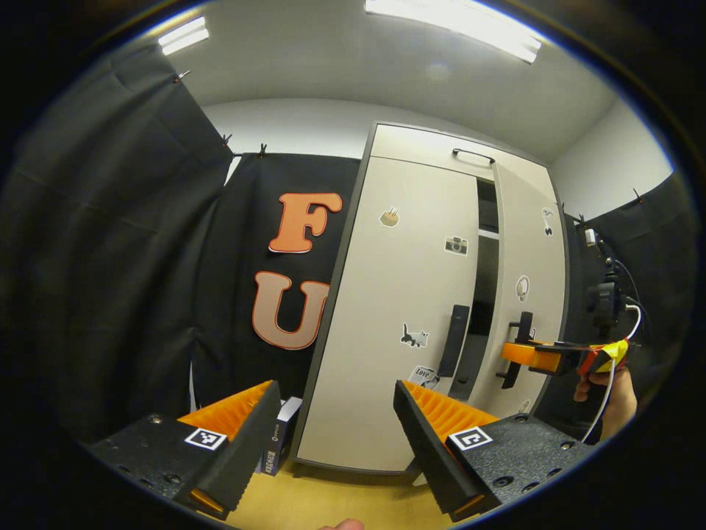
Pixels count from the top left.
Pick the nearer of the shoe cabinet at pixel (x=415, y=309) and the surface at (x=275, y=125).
shoe cabinet at pixel (x=415, y=309)
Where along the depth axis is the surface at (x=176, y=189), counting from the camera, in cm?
55.8
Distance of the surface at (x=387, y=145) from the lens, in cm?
50.0
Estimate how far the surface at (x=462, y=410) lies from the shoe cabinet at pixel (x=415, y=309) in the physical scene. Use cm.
30.5
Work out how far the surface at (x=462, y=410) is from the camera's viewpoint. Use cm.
9.0
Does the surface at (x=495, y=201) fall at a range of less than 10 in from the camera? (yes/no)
No
